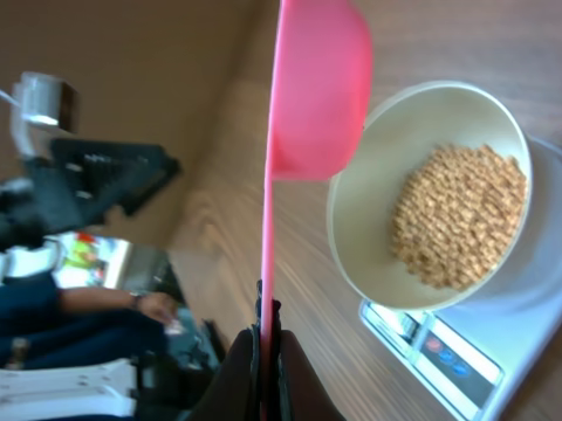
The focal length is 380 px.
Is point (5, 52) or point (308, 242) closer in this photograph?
point (308, 242)

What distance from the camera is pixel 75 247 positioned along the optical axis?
7.285 ft

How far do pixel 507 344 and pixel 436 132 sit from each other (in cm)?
17.3

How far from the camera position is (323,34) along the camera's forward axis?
11.8cm

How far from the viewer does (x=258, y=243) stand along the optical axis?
65.2 cm

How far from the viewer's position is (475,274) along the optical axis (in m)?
0.281

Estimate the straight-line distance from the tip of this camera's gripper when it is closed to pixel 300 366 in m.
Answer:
0.024

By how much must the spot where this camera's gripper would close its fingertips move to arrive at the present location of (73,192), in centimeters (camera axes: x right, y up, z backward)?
(-14.4, 4.8, -16.9)

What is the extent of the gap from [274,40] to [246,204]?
0.341 metres

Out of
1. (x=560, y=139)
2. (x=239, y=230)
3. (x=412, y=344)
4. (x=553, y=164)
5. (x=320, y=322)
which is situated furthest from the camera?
(x=239, y=230)

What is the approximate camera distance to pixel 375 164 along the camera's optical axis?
1.151 feet

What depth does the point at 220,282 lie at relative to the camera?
0.748m

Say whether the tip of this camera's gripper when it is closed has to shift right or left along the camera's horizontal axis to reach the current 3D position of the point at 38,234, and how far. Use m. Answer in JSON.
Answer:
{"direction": "left", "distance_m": 0.197}

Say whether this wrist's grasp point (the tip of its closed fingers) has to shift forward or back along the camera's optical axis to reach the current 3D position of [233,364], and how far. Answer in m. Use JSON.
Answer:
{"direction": "back", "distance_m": 0.023}

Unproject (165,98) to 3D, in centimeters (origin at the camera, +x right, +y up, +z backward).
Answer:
(-27.9, 27.1, -90.7)

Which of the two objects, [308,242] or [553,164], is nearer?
[553,164]

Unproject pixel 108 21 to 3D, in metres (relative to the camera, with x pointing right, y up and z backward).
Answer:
(-0.373, 0.409, -0.801)

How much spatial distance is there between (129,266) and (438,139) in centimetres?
220.0

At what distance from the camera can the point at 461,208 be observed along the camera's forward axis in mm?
292

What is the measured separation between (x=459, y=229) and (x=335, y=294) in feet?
0.685

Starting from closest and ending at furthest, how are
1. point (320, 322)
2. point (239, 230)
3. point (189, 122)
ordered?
1. point (320, 322)
2. point (239, 230)
3. point (189, 122)

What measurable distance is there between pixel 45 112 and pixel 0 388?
38.0 centimetres

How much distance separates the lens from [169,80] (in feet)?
2.939

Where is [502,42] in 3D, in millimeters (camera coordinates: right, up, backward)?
(204, 155, -353)

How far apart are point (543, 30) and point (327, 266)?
323mm

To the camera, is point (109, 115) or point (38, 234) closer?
point (38, 234)

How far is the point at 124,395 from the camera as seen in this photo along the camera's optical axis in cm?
50.5
